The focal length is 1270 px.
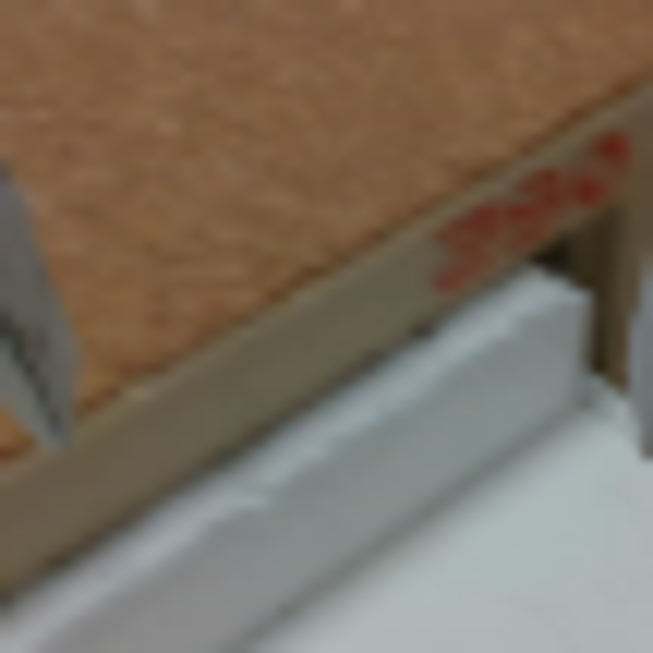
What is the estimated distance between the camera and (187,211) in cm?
34.4

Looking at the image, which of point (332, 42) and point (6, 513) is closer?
point (6, 513)

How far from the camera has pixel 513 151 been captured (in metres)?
0.355

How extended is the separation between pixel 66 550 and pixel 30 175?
105 mm

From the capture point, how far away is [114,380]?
0.303 meters

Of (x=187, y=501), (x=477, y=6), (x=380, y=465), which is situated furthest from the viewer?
(x=477, y=6)

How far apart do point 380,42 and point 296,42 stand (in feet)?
0.085

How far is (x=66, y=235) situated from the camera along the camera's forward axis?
33.9 cm

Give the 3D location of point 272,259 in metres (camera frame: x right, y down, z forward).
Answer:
(-0.014, -0.017, 0.329)

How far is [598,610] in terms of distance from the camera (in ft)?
1.243

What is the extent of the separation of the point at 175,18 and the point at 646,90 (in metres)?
0.148

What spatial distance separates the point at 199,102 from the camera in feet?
1.238

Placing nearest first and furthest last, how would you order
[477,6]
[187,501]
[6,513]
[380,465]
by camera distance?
[6,513] → [187,501] → [380,465] → [477,6]

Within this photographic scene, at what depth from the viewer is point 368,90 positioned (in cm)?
37.7

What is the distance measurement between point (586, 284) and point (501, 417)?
6.8 centimetres

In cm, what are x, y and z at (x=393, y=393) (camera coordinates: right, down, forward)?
(1.9, 1.9, 36.2)

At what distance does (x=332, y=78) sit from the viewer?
38.2 cm

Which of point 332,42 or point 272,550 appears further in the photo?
point 332,42

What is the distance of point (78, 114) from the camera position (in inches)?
14.80

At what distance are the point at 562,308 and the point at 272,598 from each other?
12.4 centimetres

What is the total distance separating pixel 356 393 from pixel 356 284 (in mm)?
37

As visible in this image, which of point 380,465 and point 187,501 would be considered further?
point 380,465

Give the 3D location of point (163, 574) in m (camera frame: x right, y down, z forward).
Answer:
(-0.042, 0.065, 0.331)
